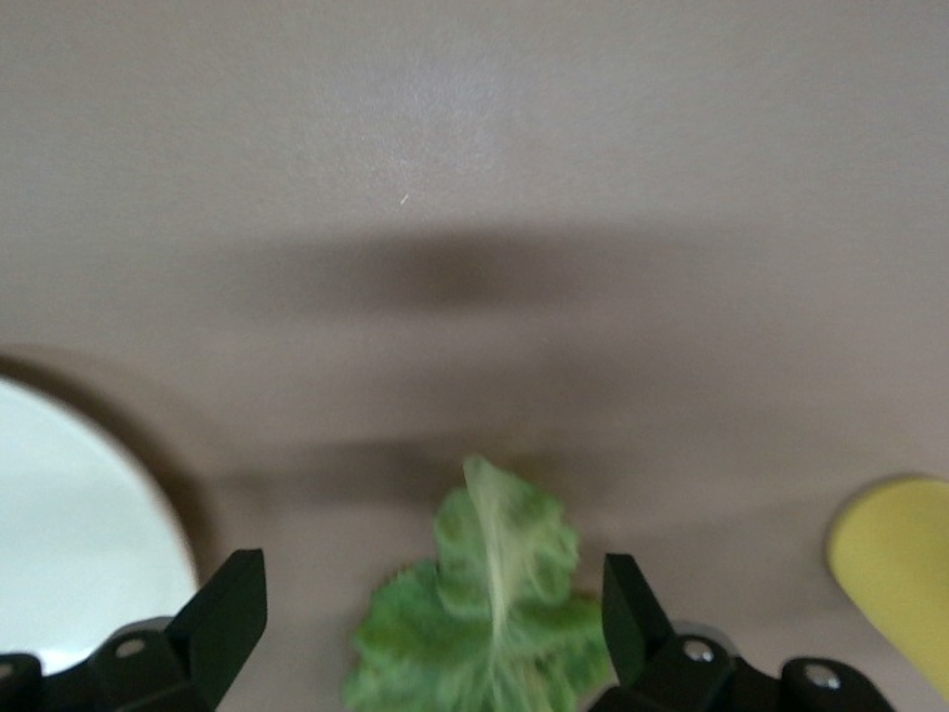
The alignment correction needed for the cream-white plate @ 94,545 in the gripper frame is 154 millimetres left and 30 millimetres down.
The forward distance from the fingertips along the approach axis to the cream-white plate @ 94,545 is 80 millimetres.
